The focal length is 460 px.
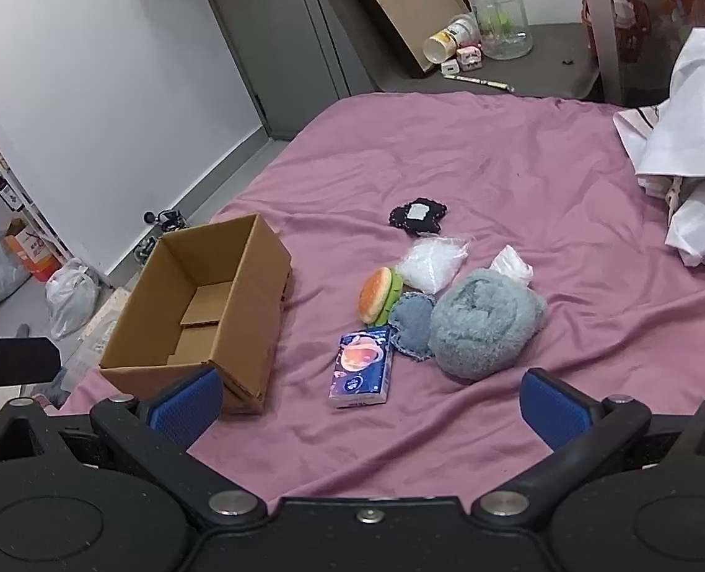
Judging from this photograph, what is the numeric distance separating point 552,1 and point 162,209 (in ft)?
4.77

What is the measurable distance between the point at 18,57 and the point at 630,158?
1566mm

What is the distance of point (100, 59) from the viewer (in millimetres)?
1239

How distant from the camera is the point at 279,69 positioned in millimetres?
1606

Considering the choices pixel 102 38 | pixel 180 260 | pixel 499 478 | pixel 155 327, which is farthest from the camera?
pixel 102 38

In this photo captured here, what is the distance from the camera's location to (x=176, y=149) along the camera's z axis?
1.59 meters

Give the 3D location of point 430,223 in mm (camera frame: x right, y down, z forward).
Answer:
(91, -73, 533)

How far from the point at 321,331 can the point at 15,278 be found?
199.6cm

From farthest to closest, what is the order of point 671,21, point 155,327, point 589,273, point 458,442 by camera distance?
point 671,21
point 155,327
point 589,273
point 458,442

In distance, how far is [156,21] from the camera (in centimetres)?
134.5

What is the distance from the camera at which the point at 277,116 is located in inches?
71.26

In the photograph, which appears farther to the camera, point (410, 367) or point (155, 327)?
point (155, 327)

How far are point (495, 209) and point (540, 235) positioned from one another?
0.07 m

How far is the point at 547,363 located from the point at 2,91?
5.036ft

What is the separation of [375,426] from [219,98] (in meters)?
1.64

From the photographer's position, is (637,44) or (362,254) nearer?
(362,254)

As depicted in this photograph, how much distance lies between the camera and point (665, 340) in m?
0.34

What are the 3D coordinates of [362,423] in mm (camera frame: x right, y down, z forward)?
(8, 121, 396)

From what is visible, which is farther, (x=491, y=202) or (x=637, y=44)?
(x=637, y=44)

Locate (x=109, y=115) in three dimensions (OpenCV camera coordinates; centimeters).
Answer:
(-83.4, -56.6, 134.2)

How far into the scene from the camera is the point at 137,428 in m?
0.08

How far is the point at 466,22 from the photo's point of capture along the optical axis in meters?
0.91

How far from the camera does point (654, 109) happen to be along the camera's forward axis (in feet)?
1.66
